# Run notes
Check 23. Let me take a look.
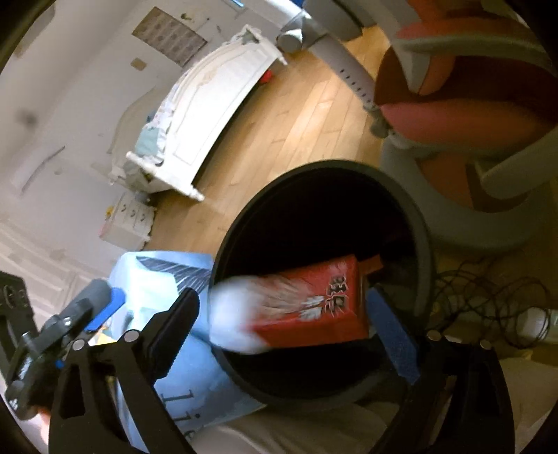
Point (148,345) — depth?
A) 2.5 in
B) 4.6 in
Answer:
A
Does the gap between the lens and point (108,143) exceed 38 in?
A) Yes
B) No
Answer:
A
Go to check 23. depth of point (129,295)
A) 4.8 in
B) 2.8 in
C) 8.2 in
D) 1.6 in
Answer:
C
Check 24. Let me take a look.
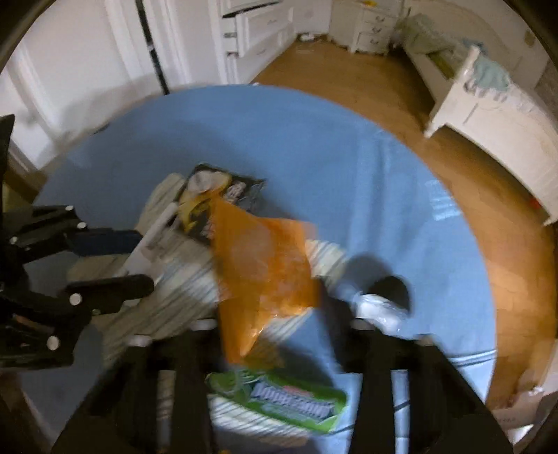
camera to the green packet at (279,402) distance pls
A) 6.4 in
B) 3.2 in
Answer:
B
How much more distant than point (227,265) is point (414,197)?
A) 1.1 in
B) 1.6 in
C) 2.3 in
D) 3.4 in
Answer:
C
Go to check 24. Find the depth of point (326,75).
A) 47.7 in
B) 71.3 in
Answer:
A
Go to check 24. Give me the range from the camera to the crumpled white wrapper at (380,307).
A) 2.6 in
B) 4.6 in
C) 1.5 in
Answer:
B
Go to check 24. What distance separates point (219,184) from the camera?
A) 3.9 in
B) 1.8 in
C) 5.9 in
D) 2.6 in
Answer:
C
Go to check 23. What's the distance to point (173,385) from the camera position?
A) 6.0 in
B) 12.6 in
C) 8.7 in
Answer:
A
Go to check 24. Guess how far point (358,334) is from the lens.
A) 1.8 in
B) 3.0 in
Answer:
B
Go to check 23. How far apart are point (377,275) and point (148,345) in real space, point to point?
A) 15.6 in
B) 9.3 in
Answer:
A
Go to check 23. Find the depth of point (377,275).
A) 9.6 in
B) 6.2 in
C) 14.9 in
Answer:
C
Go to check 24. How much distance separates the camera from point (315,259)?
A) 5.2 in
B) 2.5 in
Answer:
A
